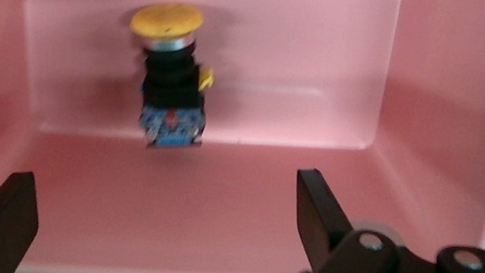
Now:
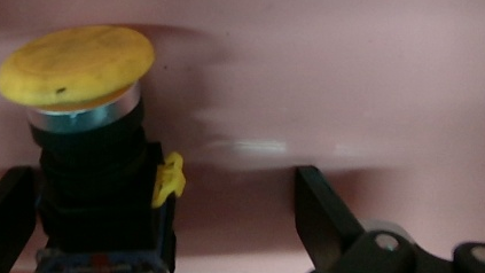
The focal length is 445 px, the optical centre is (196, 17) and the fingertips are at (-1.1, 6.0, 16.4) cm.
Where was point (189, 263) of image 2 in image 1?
[209, 131]
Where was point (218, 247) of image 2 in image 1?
[224, 123]
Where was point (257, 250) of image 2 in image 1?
[245, 127]
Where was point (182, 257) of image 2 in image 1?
[207, 125]
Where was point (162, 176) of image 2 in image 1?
[203, 76]
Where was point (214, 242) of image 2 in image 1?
[223, 120]
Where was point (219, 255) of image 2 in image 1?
[224, 128]
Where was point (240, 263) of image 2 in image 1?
[235, 133]
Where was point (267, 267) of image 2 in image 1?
[250, 137]
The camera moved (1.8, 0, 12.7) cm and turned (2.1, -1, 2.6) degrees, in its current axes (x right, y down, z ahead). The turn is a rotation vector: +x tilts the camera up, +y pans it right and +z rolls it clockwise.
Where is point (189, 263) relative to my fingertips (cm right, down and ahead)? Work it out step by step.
In image 1: (209, 131)
Lens distortion: small
With the camera's turn undone = (209, 131) rotated by (-2.1, 1, -2.6) degrees = (223, 148)
Shift in y = 148 - 263 = -115 px
Pixels from centre = 148 - 17 = 131 px
Depth = (focal length × move down - pixels from centre × move ahead) / shift = (445 × 0 - 131 × 12.7) / (-115) = (0 - 1663.7) / (-115) = -1663.7 / (-115) = 14.5 cm
Right of the camera = (x - centre x) × depth / focal length = (189 - 196) × 14.5 / 445 = -0.2 cm
Down from the camera = (y - centre y) × depth / focal length = (263 - 17) × 14.5 / 445 = 8.0 cm
From the fingertips = (right, down, depth) - fingertips = (-0.2, 8.0, 14.5) - (-1.1, 6.0, 16.4) = (0.9, 2.0, -1.9) cm
Between the fingers? no
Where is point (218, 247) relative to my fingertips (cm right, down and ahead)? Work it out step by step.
In image 1: (224, 123)
Lens distortion: small
With the camera's turn undone = (224, 123) rotated by (-2.1, 1, -2.6) degrees = (237, 139)
Shift in y = 139 - 247 = -108 px
Pixels from centre = 139 - 17 = 122 px
Depth = (focal length × move down - pixels from centre × move ahead) / shift = (445 × 0 - 122 × 12.7) / (-108) = (0 - 1549.4) / (-108) = -1549.4 / (-108) = 14.3 cm
Right of the camera = (x - centre x) × depth / focal length = (218 - 196) × 14.3 / 445 = 0.7 cm
Down from the camera = (y - centre y) × depth / focal length = (247 - 17) × 14.3 / 445 = 7.4 cm
From the fingertips = (right, down, depth) - fingertips = (0.7, 7.4, 14.3) - (-1.1, 6.0, 16.4) = (1.8, 1.4, -2.1) cm
Between the fingers? maybe
